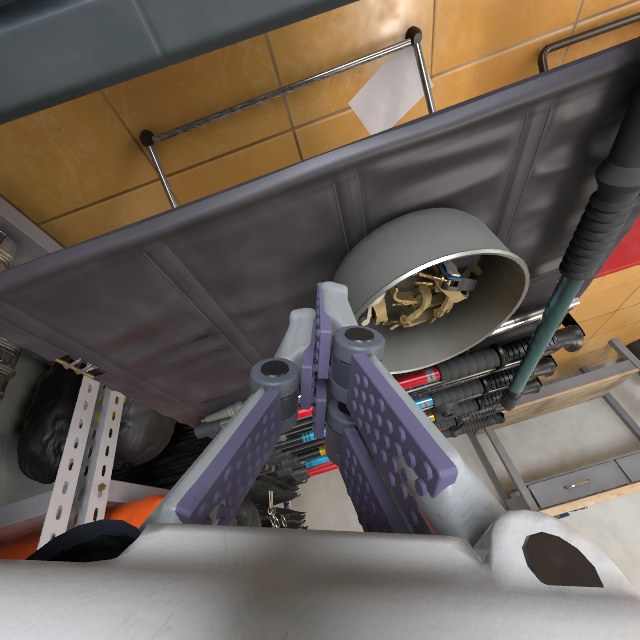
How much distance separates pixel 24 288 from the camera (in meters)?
0.207

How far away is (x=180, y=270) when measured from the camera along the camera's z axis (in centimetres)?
22.6

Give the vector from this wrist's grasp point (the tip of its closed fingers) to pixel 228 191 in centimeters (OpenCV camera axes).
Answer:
(-5.6, -9.1, 6.3)

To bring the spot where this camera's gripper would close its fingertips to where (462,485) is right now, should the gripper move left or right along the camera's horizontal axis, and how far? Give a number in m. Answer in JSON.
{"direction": "right", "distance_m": 0.025}

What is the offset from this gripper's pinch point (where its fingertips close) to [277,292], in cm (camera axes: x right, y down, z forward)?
(-3.6, -3.4, 13.9)

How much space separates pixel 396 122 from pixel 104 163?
0.618 meters

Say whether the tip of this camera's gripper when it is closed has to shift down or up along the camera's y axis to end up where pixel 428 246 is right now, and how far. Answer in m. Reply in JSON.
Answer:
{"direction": "up", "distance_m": 0.058}

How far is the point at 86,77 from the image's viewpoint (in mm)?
177

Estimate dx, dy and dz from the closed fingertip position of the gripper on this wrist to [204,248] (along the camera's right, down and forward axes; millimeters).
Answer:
(-80, -60, 86)

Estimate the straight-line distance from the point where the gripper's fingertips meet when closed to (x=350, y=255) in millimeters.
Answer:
126

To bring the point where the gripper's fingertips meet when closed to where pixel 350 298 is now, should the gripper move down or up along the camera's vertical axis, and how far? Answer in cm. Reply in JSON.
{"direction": "up", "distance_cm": 2.6}

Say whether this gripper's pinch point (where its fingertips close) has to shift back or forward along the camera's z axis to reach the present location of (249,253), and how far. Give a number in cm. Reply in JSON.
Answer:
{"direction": "forward", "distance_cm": 9.8}

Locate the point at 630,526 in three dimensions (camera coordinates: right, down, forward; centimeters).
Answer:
(200.5, 133.3, 197.0)

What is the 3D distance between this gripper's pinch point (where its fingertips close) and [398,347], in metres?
0.215

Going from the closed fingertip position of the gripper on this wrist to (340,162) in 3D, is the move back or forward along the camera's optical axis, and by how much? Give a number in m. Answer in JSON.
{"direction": "forward", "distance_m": 0.058}

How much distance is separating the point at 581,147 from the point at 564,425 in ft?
9.468

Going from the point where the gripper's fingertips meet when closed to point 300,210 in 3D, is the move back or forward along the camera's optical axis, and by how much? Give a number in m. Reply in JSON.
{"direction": "forward", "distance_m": 0.080}

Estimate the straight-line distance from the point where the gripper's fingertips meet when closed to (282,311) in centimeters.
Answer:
16.5

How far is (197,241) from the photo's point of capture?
21.0 centimetres

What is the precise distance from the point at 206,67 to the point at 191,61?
0.96 inches
